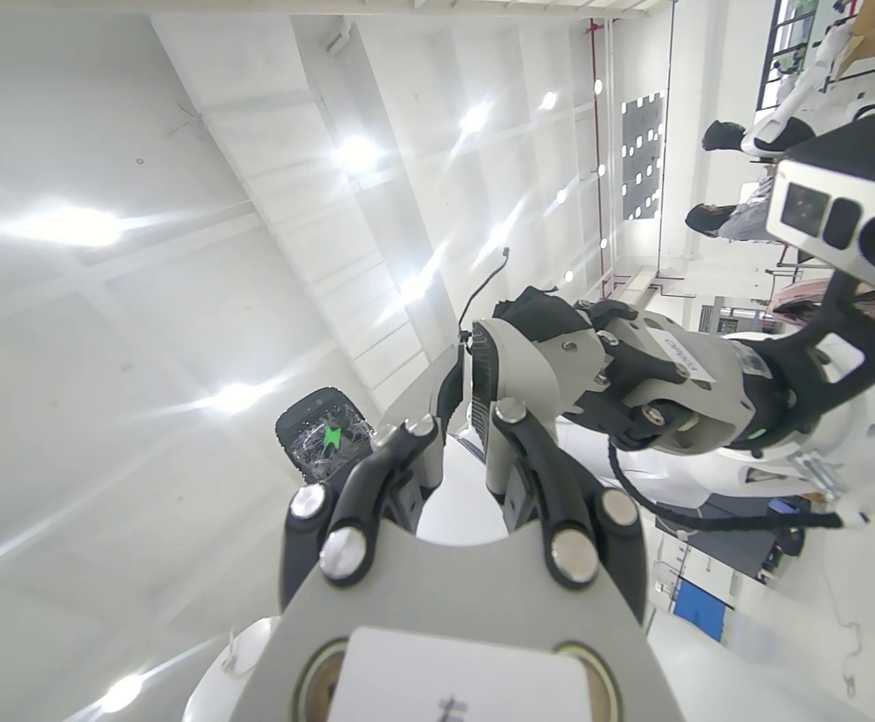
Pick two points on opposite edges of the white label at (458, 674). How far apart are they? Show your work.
Real size ≈ 3.8 cm
Opposite edges: (341, 674), (584, 674)
Apparent size = 584 − 341 = 243 px
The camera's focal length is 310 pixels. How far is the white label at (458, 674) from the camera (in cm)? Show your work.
Depth = focal length × real size / apparent size = 310 × 3.8 / 243 = 4.8 cm
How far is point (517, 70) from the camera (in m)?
3.889
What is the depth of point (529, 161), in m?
4.367
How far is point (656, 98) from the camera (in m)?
5.145
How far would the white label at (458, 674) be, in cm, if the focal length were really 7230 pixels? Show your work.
Depth = focal length × real size / apparent size = 7230 × 3.8 / 243 = 113.1 cm
